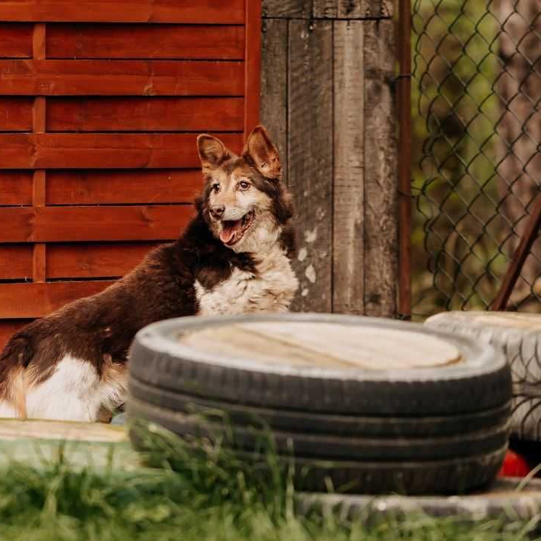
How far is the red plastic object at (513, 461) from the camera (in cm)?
693.0
